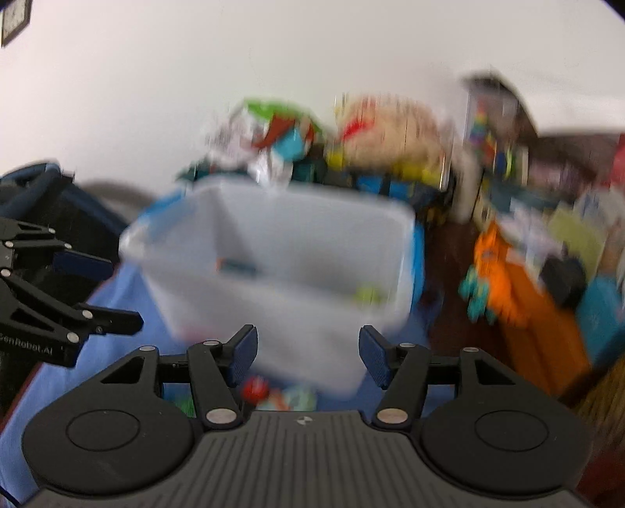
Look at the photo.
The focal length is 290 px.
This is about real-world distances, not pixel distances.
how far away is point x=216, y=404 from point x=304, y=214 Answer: 0.298 meters
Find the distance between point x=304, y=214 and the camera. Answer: 0.344 meters
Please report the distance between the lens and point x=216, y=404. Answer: 0.060 meters
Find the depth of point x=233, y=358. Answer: 0.093 meters
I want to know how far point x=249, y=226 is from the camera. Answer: 0.375 meters
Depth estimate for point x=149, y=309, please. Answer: 0.351 meters
